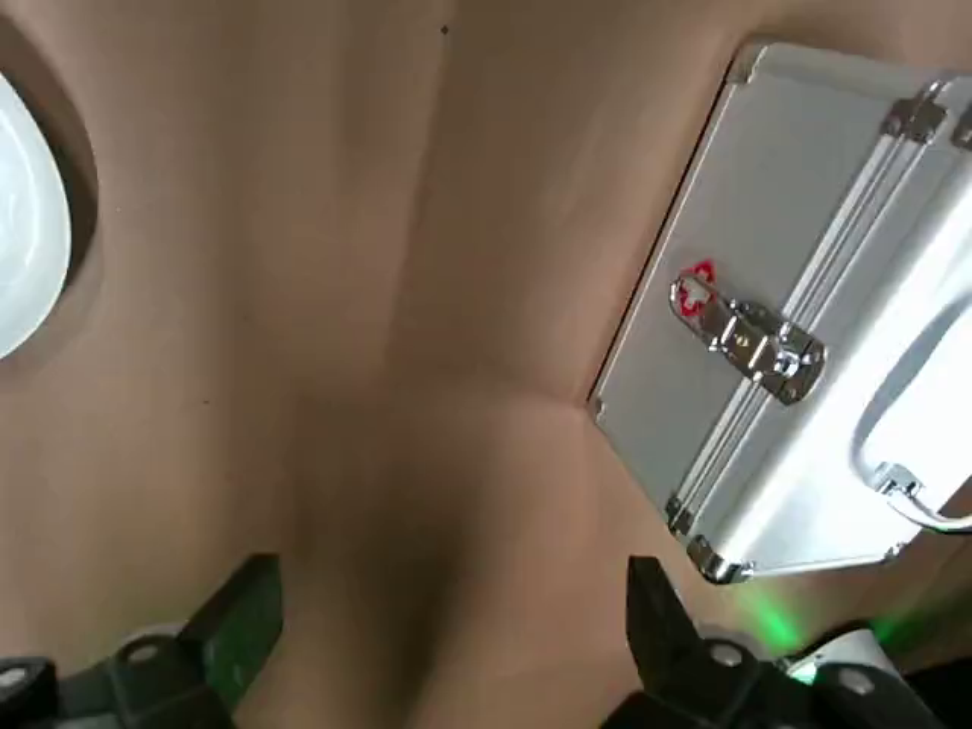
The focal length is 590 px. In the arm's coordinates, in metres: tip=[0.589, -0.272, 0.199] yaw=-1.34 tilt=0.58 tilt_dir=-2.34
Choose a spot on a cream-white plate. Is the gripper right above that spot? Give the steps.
Cream-white plate: pixel (35, 219)
Spot straight below the gripper: (351, 268)
Offset right in the image ≈ -0.127 m
Offset up in the image ≈ 0.047 m
Image right, in the arm's axes = (cos(yaw), sin(yaw)) = (cos(-1.34), sin(-1.34)) = (0.229, -0.973)
Image up, in the arm's axes = (-sin(yaw), cos(yaw)) = (0.973, 0.229)
Move = offset right × image right + offset up × image up = -0.127 × (0.229, -0.973) + 0.047 × (0.973, 0.229) = (0.017, 0.134) m
Target = tip + move = (0.589, -0.272) + (0.017, 0.134) = (0.606, -0.138) m
Distance to move = √(0.017² + 0.134²) = 0.135 m
Lined up (within 0.02 m)? 0.135 ≥ 0.02, so no
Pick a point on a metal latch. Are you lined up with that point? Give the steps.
Metal latch: pixel (764, 345)
Spot straight below the gripper: (351, 268)
Offset right in the image ≈ 0.170 m
Offset up in the image ≈ -0.016 m
Image right, in the arm's axes = (cos(yaw), sin(yaw)) = (cos(-1.34), sin(-1.34)) = (0.229, -0.973)
Image up, in the arm's axes = (-sin(yaw), cos(yaw)) = (0.973, 0.229)
Move = offset right × image right + offset up × image up = 0.170 × (0.229, -0.973) + (-0.016) × (0.973, 0.229) = (0.023, -0.169) m
Target = tip + move = (0.589, -0.272) + (0.023, -0.169) = (0.612, -0.441) m
Distance to move = √(0.023² + (-0.169)²) = 0.171 m
Lined up (within 0.02 m)? 0.171 ≥ 0.02, so no
